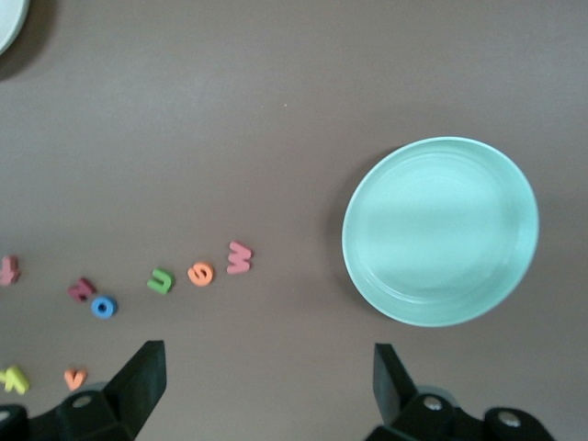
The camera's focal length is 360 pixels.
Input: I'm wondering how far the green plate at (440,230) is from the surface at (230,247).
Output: 22.8 cm
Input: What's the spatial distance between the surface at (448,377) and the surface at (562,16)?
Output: 39.8 cm
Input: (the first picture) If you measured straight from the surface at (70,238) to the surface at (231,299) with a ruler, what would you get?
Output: 19.2 cm
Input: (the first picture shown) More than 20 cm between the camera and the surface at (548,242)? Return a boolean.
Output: true
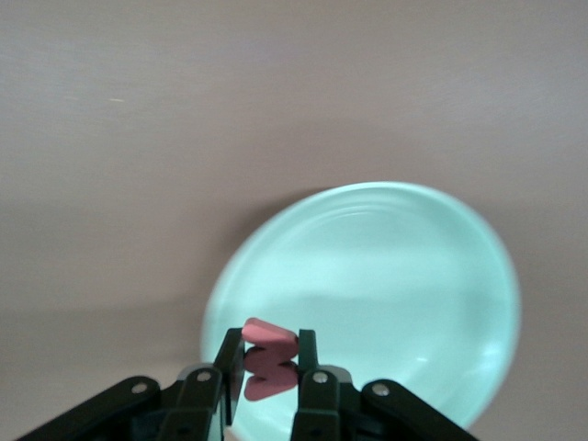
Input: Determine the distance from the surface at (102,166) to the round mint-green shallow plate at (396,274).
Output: 19.4 cm
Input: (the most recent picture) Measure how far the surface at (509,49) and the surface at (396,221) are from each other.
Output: 13.1 cm
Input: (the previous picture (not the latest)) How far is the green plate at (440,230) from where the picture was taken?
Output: 38.0 cm
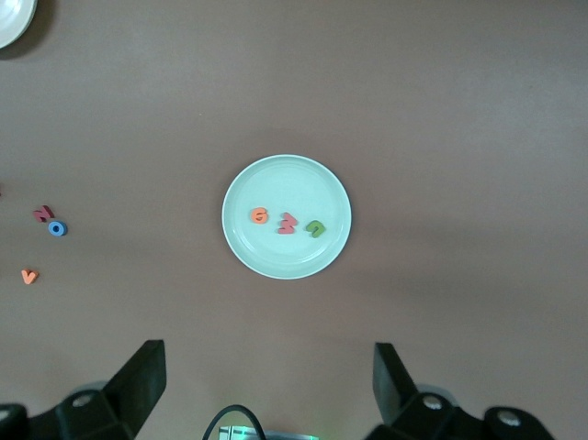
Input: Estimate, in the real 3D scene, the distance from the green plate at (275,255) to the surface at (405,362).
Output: 30.7 cm
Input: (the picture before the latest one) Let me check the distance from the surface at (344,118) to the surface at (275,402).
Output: 19.1 cm
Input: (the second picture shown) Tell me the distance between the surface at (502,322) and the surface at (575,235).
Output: 8.9 cm
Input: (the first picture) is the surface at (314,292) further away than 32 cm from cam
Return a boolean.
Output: true
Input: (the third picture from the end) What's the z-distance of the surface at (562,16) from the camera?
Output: 33.7 cm
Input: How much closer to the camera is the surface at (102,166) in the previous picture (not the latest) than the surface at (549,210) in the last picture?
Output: 35.8 cm
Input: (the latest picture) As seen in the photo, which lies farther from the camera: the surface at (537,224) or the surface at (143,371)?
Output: the surface at (537,224)
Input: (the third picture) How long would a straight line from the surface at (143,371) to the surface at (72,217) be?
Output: 55.3 cm
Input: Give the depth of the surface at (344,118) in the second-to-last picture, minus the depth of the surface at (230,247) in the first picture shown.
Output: -17.2 cm
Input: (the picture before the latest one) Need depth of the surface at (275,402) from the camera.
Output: 23.9 cm
